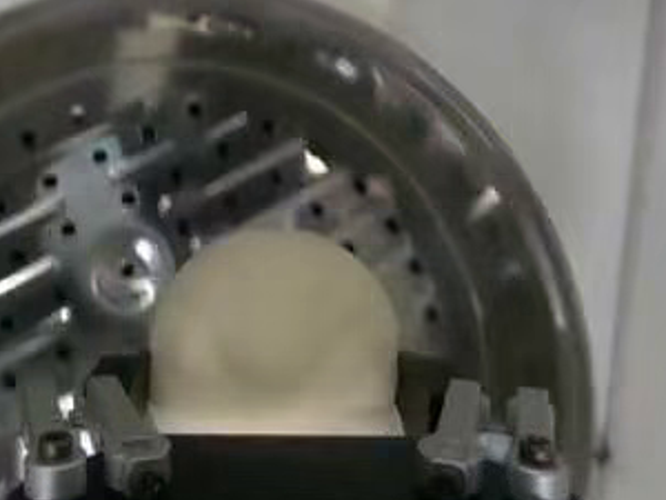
larger camera distance the surface at (280,416) or the surface at (480,303): the surface at (480,303)
the bun @ (269,334) depth value: 8 in
the surface at (83,78) distance from viewpoint: 13 in
